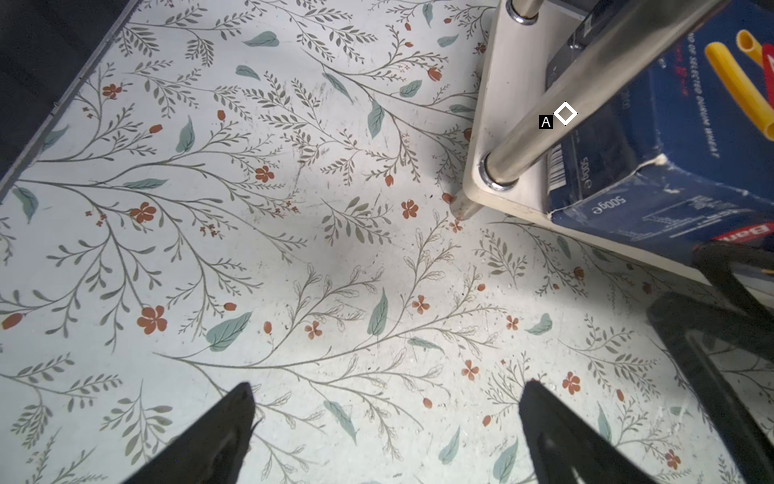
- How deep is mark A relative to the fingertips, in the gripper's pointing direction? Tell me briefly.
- 77 millimetres forward.
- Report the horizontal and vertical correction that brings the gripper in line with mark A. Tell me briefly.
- Shift 84 millimetres right and 81 millimetres up.
